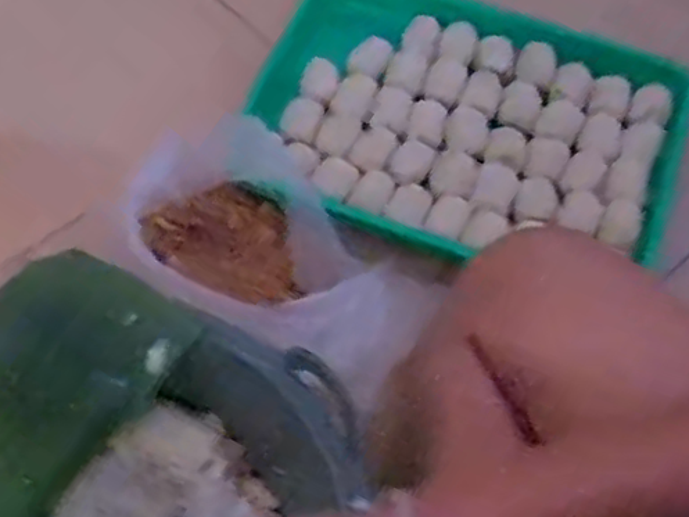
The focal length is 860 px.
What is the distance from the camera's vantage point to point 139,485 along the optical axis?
0.629 metres

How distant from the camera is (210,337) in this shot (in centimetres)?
64.1

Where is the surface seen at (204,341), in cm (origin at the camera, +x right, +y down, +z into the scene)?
(-10.7, 6.4, 64.8)

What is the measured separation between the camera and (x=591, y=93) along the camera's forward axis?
2.921 feet

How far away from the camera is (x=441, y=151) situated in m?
0.834

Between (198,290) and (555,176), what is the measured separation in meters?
0.361

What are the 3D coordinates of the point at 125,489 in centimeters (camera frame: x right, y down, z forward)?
(-16.3, 17.2, 62.4)

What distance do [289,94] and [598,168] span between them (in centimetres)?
30.5

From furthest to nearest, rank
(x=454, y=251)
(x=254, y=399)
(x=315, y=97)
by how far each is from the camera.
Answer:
(x=315, y=97) > (x=454, y=251) > (x=254, y=399)

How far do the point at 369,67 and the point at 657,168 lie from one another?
29.8 centimetres

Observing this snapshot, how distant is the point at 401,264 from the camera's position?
30.45 inches

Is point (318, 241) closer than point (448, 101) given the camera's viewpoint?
Yes

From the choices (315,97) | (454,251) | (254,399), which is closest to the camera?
(254,399)

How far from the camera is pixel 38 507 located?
595mm

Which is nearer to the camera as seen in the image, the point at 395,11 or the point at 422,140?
the point at 422,140

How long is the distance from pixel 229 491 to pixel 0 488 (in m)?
0.169

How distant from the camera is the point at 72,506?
1.993 ft

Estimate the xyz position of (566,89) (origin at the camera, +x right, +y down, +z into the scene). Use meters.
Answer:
(0.223, -0.170, 0.890)

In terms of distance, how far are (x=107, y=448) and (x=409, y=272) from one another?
0.306 metres

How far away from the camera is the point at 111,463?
61.9 cm

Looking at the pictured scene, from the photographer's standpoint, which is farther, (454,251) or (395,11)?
(395,11)

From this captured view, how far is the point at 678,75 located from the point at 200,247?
50.3 cm

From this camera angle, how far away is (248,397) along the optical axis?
2.186 feet
